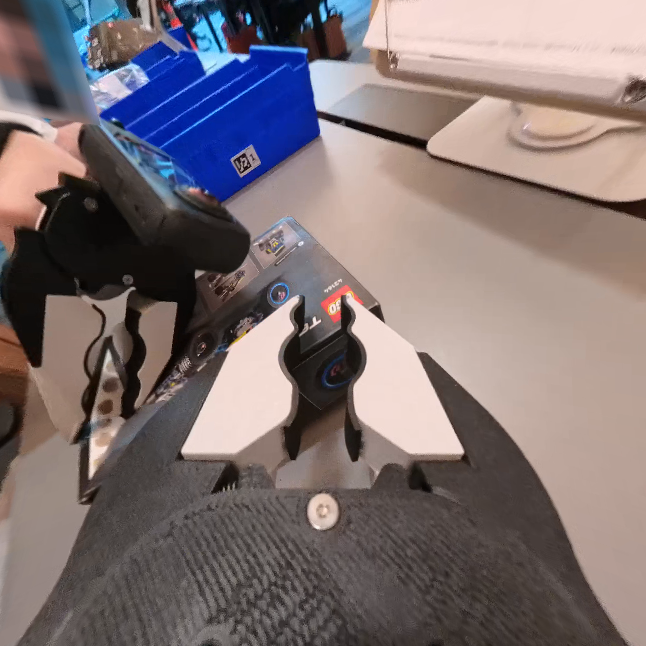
**Okay, the grey table seen at x=454, y=279 versus the white stand seen at x=524, y=150: which one's closer to the camera?**
the grey table

**Tell me whether the point at x=409, y=168 is closer to the camera than the point at x=209, y=328. Write 1 for yes and 0 for no.**
0

**In terms of distance from the camera, by what margin does the point at x=265, y=22 exceed the point at x=530, y=88, in centimetres?**
274.9 cm

**How far away does the point at x=108, y=398 sit from the point where this was shot, in centimetres?**
20.2 cm

**Along the viewing direction, how far away is the point at x=600, y=240, in centimetres?**
21.2 cm

**Tell me if the point at x=219, y=340 is nearer to the camera than 10 cm. Write 1 for yes and 0 for no.**
0

